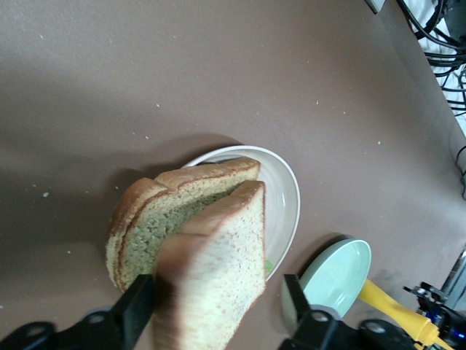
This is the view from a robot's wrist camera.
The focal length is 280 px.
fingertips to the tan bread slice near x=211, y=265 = 17 mm
